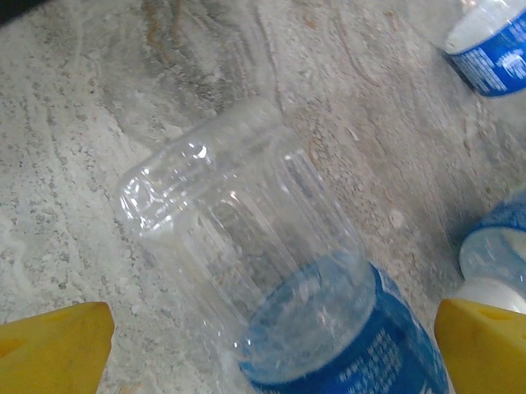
Which gripper side, left or right, should face away from the white cap at (490, 291) for a sideways push, as the camera sees it?
Options: left | right
left
Viewing the camera frame through a mirror by mistake, on which side of the gripper would the white cap at (490, 291) seem to be, left or right?
Options: left | right
left
Which side of the small bottle at (494, 248) do I nudge, right or left, so it ends up closer to the middle of the image?
Options: right | left
right
